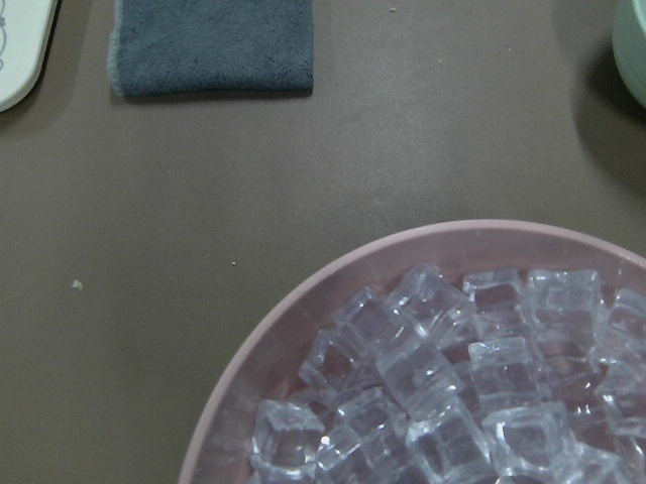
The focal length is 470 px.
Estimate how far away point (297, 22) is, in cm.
29.4
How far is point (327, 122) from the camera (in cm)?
28.4
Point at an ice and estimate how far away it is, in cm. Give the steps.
Location: (503, 373)
Edges: (497, 340), (510, 406)
Span in pixels = √((510 - 497)² + (406 - 340)²) = 67 px
Physical span ≈ 2.5 cm
Depth = focal length × physical span / span in pixels = 470 × 2.5 / 67 = 17.5 cm
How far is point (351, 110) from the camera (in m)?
0.287
